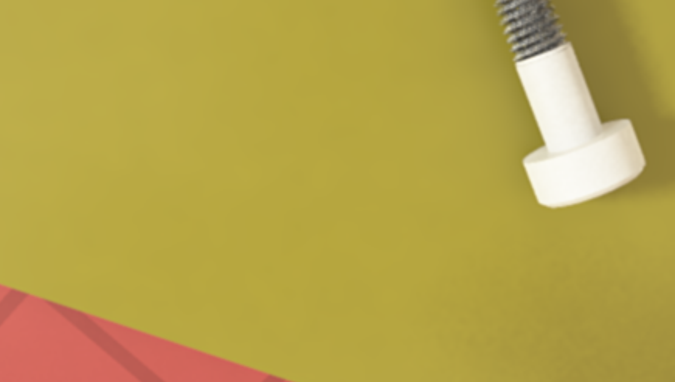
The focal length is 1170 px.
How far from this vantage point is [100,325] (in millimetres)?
212

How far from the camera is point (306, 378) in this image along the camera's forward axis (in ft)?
0.69

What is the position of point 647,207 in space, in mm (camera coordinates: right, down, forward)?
(55, 3, 208)

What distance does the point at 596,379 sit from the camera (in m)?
0.21

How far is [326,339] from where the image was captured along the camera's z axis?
21.1 cm

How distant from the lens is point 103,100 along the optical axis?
0.20 metres

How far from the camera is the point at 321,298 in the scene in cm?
21.0

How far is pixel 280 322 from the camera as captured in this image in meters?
0.21

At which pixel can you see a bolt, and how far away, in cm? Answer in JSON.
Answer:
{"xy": [554, 83], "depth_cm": 19.0}

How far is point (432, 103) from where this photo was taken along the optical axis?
0.673 feet

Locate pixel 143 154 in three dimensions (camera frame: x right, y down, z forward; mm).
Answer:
(-34, -6, 206)
